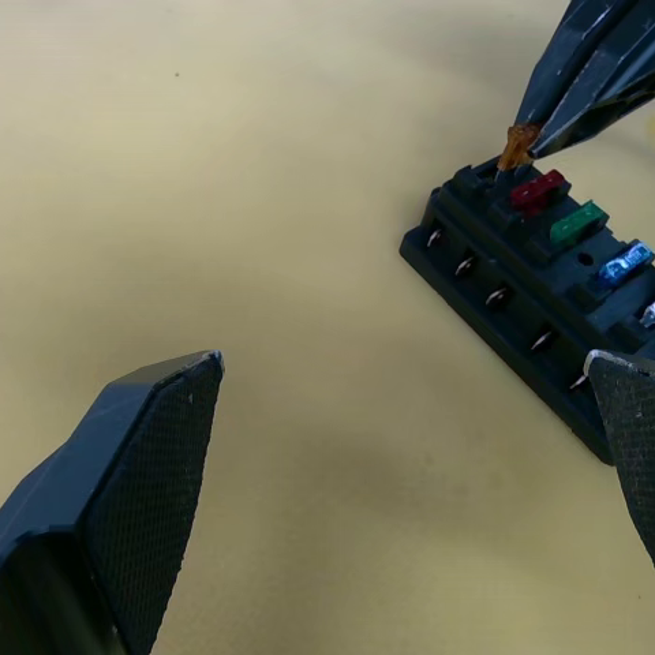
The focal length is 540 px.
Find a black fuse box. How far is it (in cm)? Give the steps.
Pixel: (528, 294)
Edges: (499, 354), (605, 226)
Span in the image = √((605 - 499)² + (354 - 226)²) = 166 px
Actual span ≈ 4.5 cm
Depth = focal length × actual span / span in the image = 540 × 4.5 / 166 = 14.6 cm
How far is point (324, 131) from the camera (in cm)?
18.8
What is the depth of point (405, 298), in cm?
16.1
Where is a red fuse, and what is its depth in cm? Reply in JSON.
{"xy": [532, 197], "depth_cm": 14.0}
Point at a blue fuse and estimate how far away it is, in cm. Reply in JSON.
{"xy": [617, 269], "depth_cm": 13.6}
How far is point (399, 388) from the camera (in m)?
0.14
